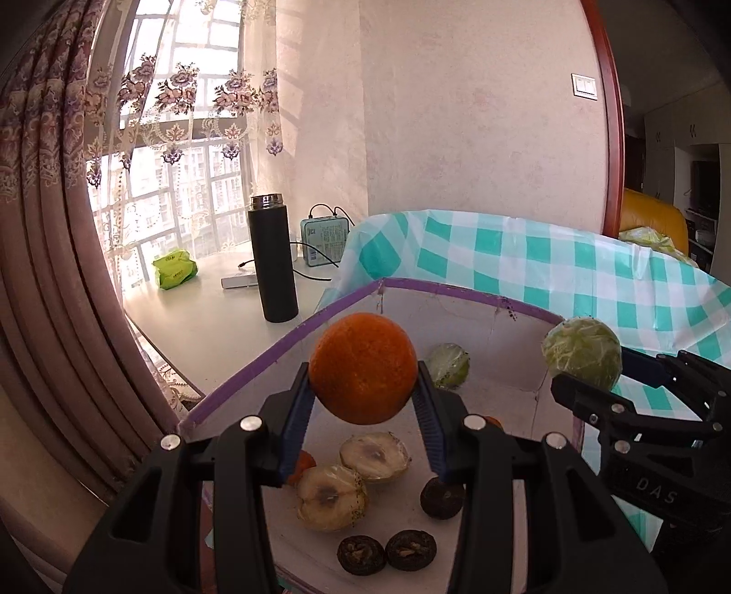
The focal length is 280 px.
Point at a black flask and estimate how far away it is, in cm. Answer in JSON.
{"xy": [273, 258], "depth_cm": 43.7}
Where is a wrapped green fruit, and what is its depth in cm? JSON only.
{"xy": [450, 366], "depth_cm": 31.7}
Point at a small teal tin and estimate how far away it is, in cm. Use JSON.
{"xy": [322, 240], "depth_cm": 72.7}
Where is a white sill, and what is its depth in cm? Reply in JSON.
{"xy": [192, 310], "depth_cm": 53.6}
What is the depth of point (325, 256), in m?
0.740
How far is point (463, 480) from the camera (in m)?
0.065
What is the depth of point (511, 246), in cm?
52.7
